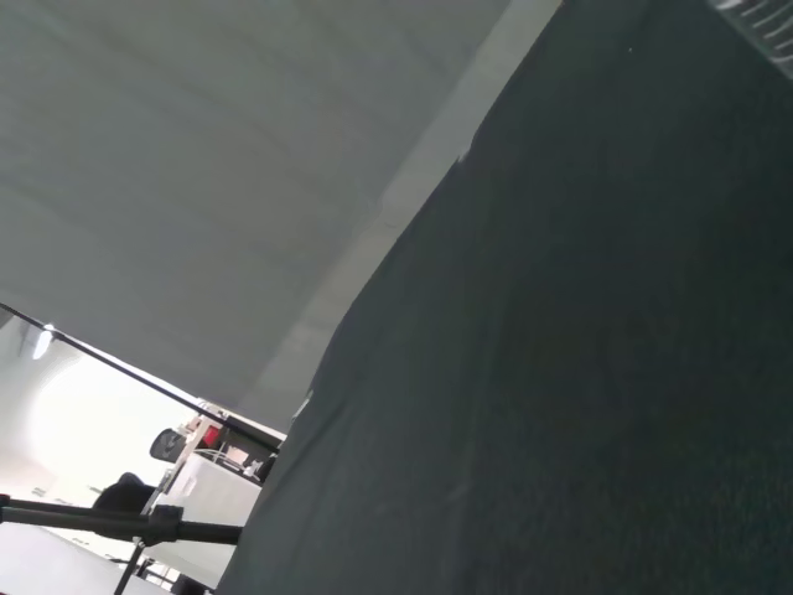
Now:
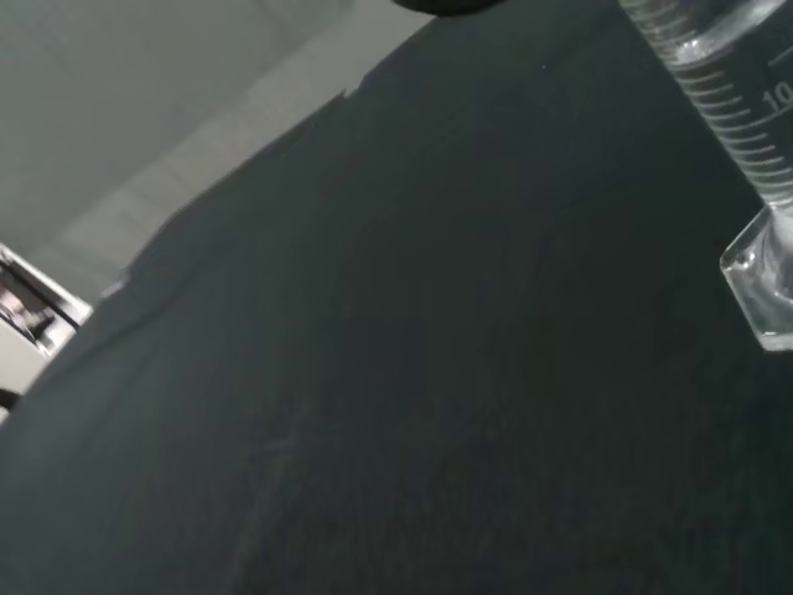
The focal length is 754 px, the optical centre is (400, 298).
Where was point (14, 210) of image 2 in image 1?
[216, 369]
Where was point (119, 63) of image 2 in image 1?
[269, 213]
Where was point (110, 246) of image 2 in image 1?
[304, 377]
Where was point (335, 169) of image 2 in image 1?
[461, 225]
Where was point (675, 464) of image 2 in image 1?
out of view
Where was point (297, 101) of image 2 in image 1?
[430, 192]
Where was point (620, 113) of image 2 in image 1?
[714, 49]
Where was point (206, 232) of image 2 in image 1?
[365, 327]
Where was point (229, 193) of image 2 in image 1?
[379, 287]
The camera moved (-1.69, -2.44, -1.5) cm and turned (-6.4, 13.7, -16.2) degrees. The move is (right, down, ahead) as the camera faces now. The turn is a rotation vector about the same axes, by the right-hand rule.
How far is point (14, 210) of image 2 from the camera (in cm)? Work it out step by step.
In image 1: (216, 369)
Lens distortion: small
With the camera's turn undone = (216, 369) rotated by (6.4, -13.7, 16.2) degrees = (10, 202)
Disparity in y = 202 − 210 = -8 px, too small to triangulate
Depth by eye ≈ 227.0 cm
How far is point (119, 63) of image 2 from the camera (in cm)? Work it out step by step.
In image 1: (269, 213)
Lens distortion: small
With the camera's turn undone = (269, 213) rotated by (6.4, -13.7, 16.2) degrees = (114, 54)
Disparity in y = 54 − 63 = -9 px, too small to triangulate
Depth by eye ≈ 189.7 cm
